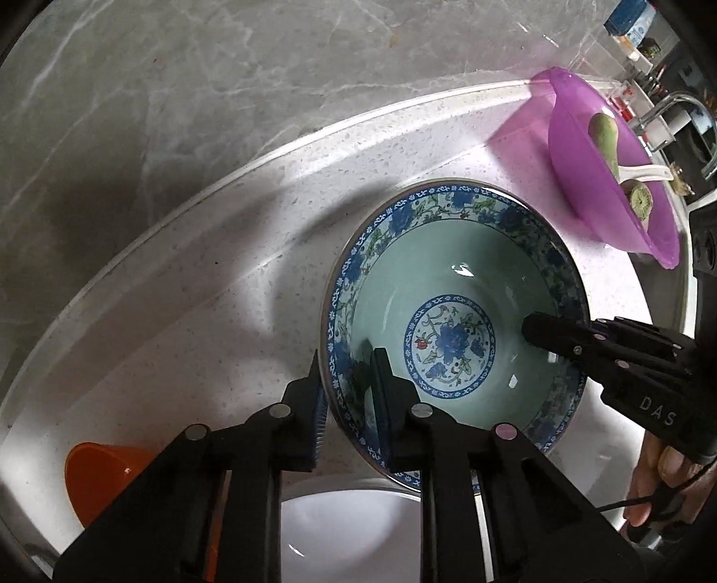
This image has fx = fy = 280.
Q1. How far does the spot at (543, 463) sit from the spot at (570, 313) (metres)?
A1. That's roughly 0.129 meters.

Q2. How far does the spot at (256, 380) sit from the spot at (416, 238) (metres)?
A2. That's roughly 0.118 meters.

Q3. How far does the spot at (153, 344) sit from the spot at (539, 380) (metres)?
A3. That's roughly 0.245 meters.

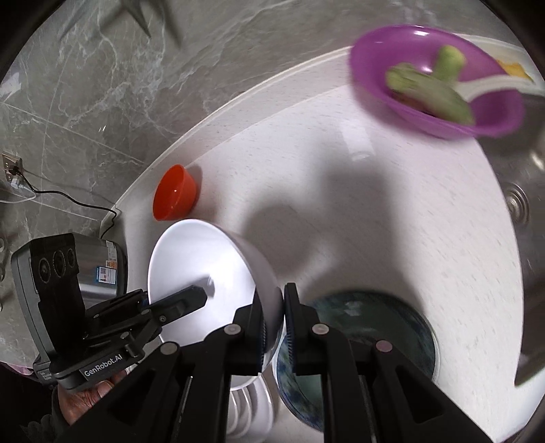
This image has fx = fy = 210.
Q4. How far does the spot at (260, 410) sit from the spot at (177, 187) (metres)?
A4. That's roughly 0.392 meters.

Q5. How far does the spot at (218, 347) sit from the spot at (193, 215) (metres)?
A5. That's roughly 0.311 meters.

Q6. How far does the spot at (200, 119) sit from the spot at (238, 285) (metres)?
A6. That's roughly 0.293 meters.

